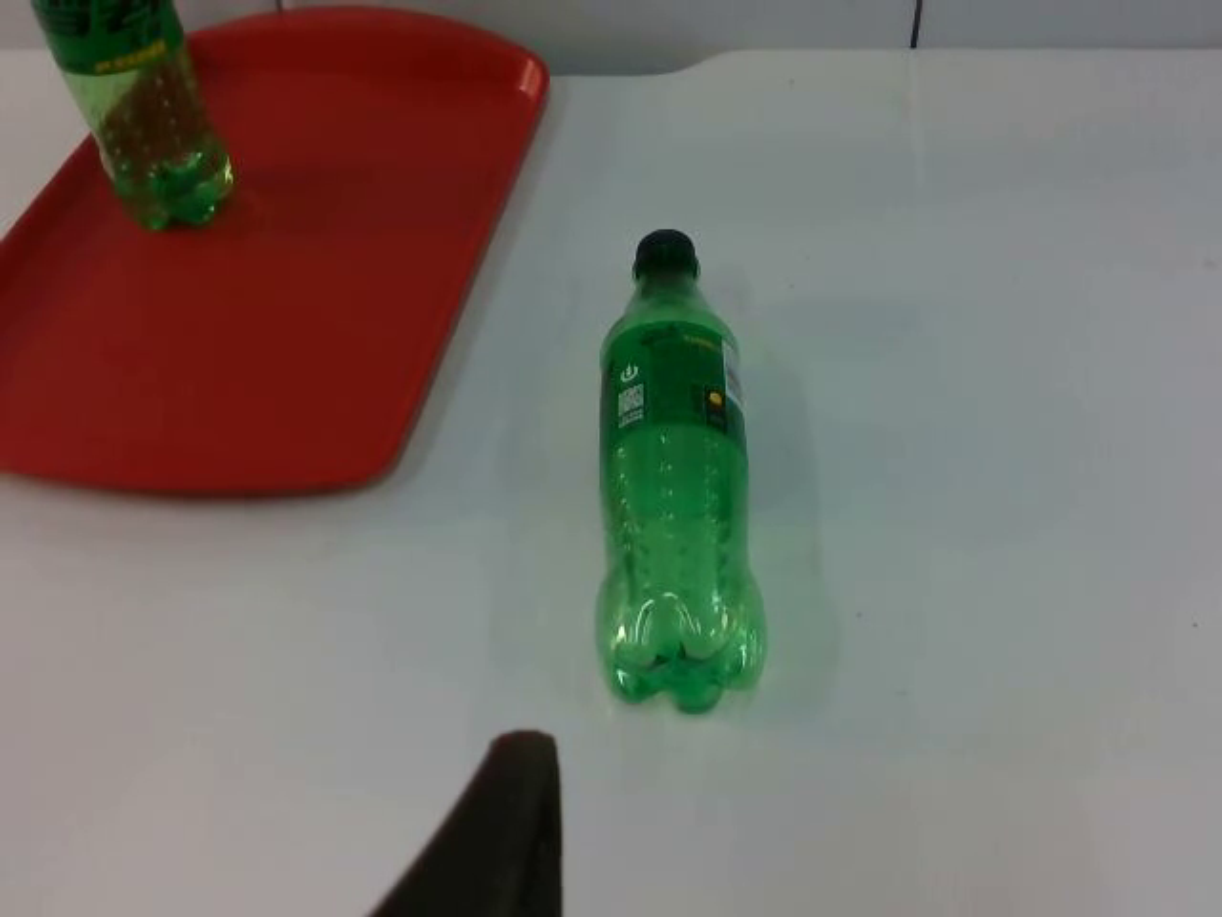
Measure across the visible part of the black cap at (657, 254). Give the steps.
Physical span ~ 2.7 cm
Endpoints: (636, 254), (694, 254)
Apparent span = 694 - 636 = 58 px
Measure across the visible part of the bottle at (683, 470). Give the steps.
Physical span ~ 5.7 cm
Endpoints: (602, 470), (747, 470)
Apparent span = 747 - 602 = 145 px
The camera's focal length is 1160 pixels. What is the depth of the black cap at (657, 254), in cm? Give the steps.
Distance from the camera = focal length * physical span / apparent span = 1160 * 2.7 / 58 = 54.0 cm
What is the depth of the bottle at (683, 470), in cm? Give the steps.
Distance from the camera = focal length * physical span / apparent span = 1160 * 5.7 / 145 = 45.6 cm
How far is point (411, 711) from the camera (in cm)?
44.4
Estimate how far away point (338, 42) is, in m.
0.730
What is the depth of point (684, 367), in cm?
46.9
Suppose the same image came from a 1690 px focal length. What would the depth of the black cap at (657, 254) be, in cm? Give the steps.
Distance from the camera = focal length * physical span / apparent span = 1690 * 2.7 / 58 = 78.7 cm
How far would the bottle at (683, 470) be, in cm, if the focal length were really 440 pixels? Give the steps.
Distance from the camera = focal length * physical span / apparent span = 440 * 5.7 / 145 = 17.3 cm
